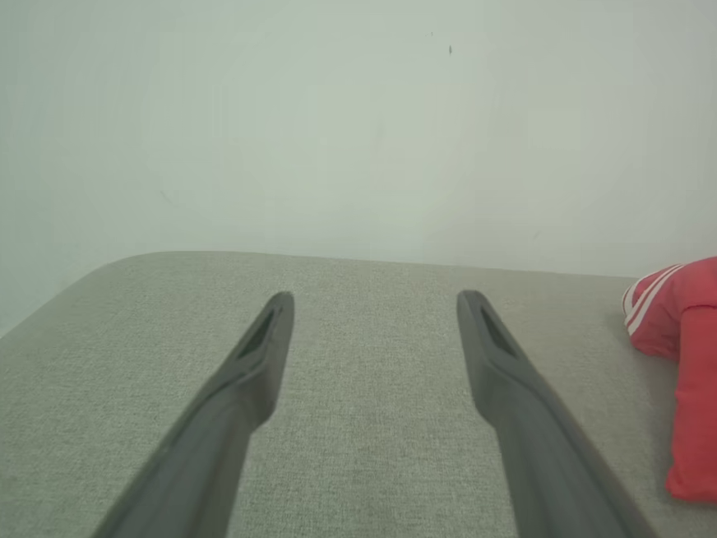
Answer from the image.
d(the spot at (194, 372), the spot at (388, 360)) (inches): 5.3
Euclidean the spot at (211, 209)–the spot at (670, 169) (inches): 27.0
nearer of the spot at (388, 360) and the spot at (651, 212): spot at (388, 360)
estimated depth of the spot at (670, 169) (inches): 22.4
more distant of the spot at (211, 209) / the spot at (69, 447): spot at (211, 209)
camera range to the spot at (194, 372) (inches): 11.0
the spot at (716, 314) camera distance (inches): 9.8
